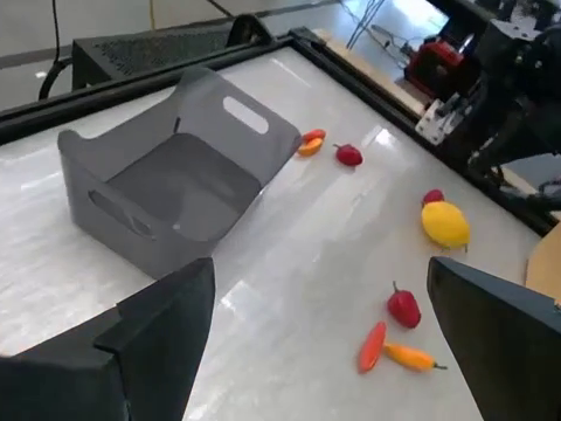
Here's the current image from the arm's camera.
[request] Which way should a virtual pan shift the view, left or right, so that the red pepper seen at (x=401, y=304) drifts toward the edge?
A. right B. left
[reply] B
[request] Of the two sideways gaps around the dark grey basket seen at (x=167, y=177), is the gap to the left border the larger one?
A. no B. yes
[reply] A
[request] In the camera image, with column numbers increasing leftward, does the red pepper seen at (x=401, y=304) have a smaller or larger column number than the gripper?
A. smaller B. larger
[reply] A
